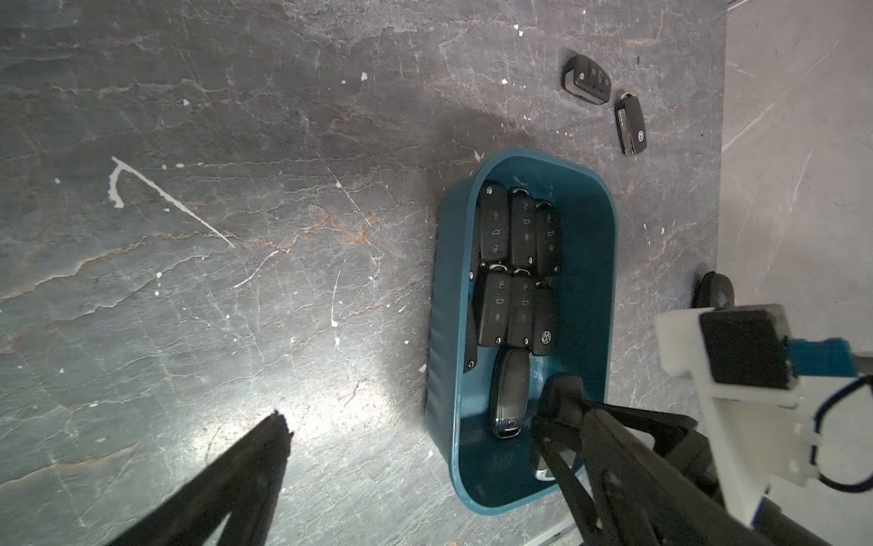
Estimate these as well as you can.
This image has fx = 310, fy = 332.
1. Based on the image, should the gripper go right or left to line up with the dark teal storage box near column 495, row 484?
Right
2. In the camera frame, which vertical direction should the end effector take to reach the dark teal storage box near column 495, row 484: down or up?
Down
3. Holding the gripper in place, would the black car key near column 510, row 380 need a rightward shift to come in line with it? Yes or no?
No
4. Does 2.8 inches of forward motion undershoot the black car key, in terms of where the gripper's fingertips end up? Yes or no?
Yes
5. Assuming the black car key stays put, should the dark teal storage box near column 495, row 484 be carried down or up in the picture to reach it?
Up
